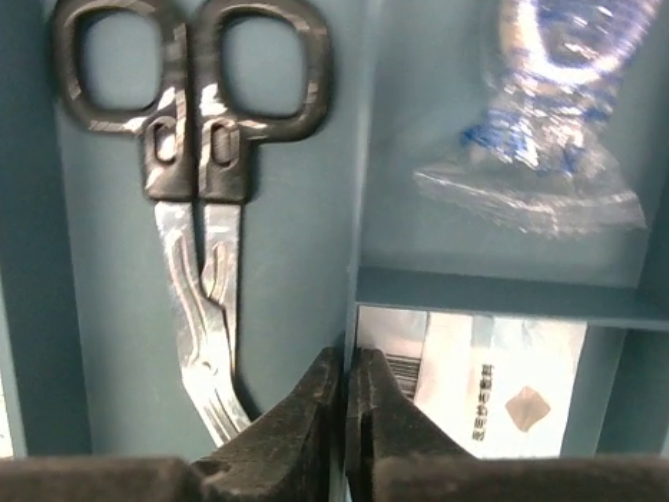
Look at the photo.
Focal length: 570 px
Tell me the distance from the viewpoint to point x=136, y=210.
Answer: 5.8 in.
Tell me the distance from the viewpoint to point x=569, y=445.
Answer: 6.1 in.
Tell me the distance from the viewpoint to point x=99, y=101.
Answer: 5.5 in.
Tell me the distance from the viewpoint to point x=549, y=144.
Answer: 5.2 in.
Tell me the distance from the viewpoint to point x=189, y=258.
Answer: 5.8 in.
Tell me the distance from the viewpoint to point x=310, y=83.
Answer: 5.2 in.
